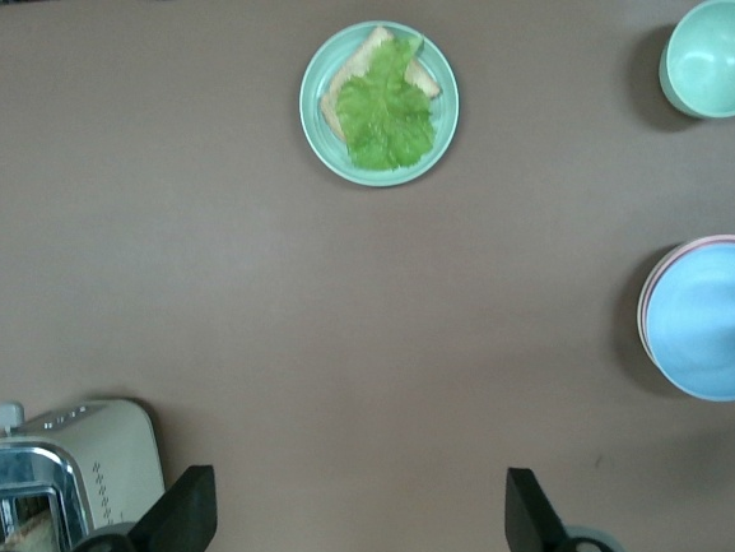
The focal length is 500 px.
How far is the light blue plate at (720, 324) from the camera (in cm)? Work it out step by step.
Real span ~ 20.4 cm
Edges: (720, 244), (720, 400)
Span in pixels = 400 - 244 = 156 px
Depth = focal length * real span / span in pixels = 500 * 20.4 / 156 = 65.4 cm
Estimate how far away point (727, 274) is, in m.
0.643
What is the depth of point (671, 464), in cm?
68.8
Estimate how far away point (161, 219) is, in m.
0.651
